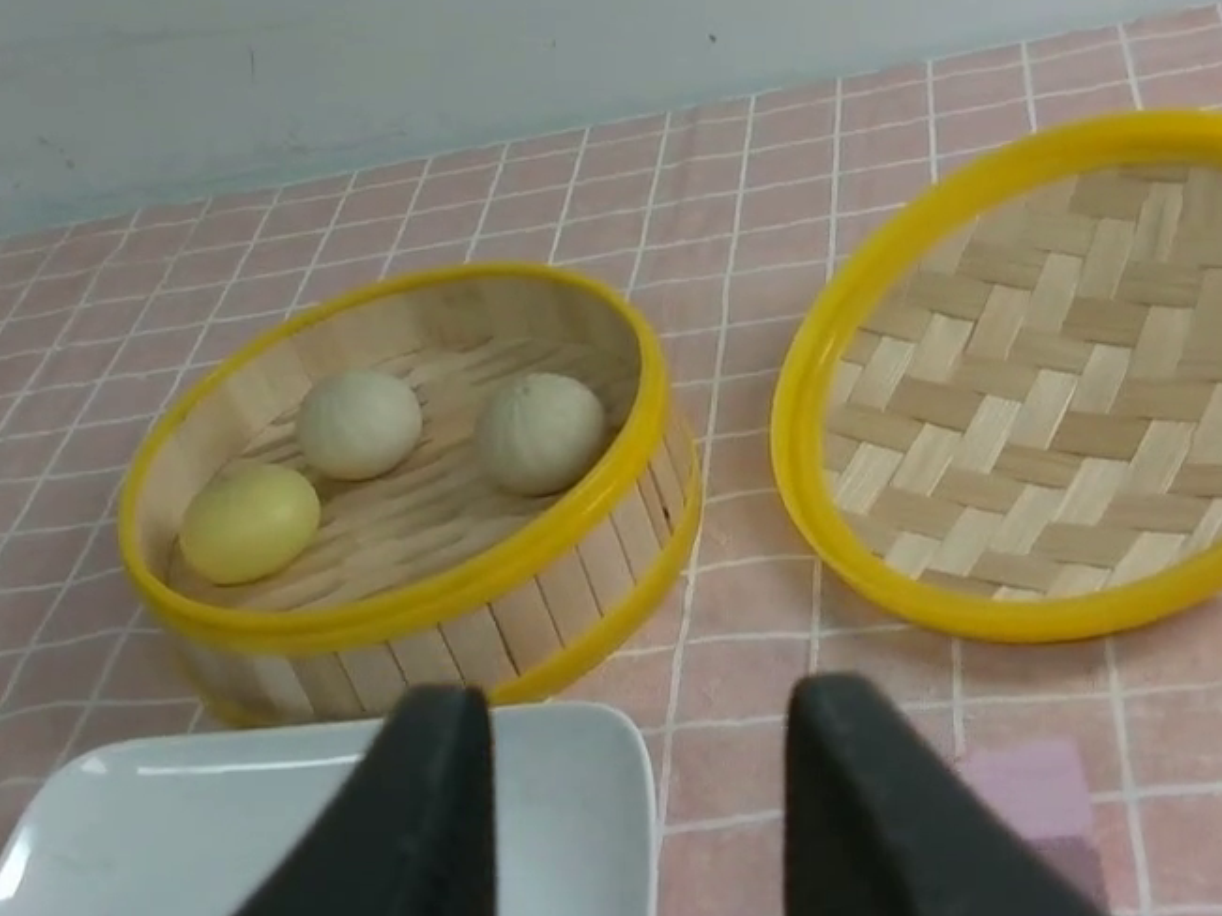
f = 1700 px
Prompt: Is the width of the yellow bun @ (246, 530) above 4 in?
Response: No

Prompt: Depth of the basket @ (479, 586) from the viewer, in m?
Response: 0.586 m

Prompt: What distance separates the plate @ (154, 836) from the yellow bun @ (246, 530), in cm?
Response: 11.8 cm

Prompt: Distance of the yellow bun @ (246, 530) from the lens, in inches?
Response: 26.1 in

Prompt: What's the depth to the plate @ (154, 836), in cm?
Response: 61.6 cm

